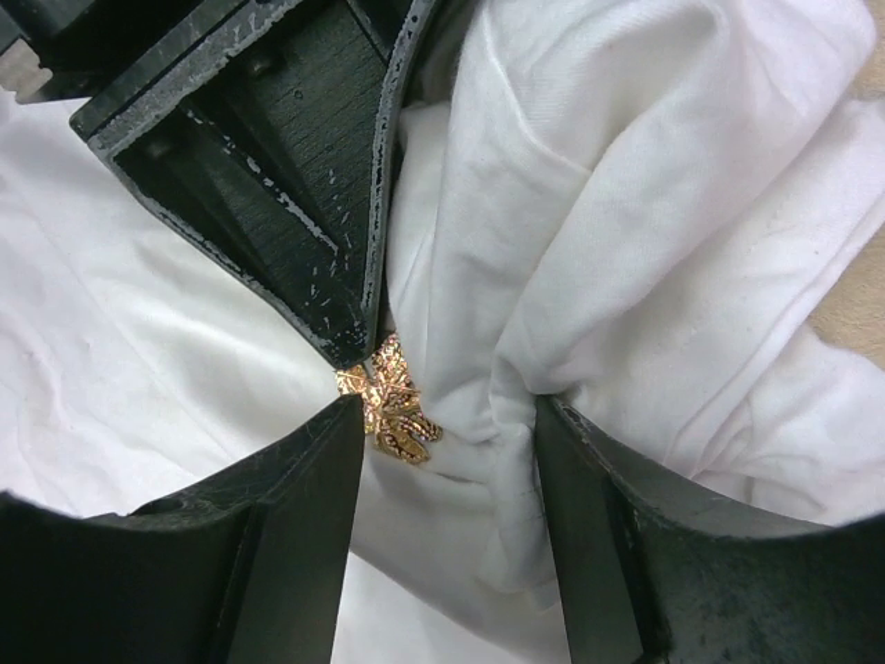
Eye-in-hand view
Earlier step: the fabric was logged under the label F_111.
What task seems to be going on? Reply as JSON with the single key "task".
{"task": "handling white fabric with a gold ornament on it"}
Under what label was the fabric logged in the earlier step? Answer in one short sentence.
The fabric was logged under the label F_111.
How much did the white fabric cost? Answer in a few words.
Can't tell from the photo.
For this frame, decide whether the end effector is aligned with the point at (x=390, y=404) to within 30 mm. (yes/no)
yes
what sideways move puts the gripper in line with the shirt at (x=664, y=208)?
43 mm to the right
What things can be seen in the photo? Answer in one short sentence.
Black gripper parts, crumpled white fabric, a shiny gold ornament and a bit of light tan surface are in view.
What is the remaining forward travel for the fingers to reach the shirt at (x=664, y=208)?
7 mm
